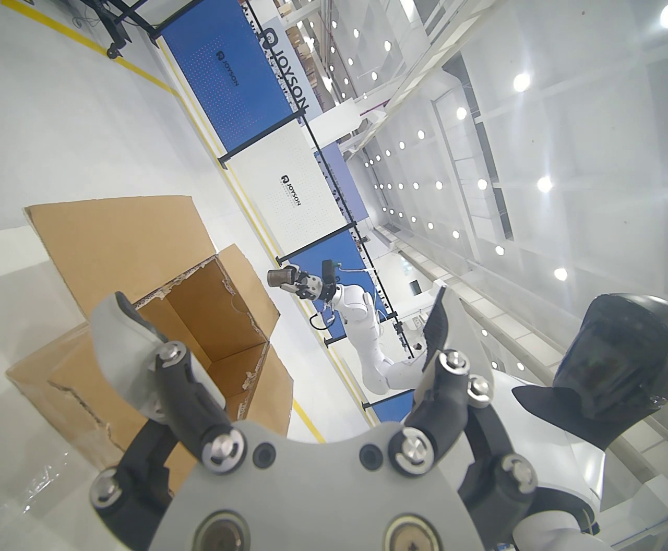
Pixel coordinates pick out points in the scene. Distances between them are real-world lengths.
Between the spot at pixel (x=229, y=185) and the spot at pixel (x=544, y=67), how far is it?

approximately 504 cm

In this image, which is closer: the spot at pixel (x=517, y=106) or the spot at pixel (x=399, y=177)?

the spot at pixel (x=517, y=106)

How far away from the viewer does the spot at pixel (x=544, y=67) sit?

approximately 344 cm

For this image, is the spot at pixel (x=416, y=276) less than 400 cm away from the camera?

no

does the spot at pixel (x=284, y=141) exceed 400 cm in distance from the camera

no

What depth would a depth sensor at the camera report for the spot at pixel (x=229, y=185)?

approximately 292 cm

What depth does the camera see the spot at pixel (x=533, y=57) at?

approximately 351 cm

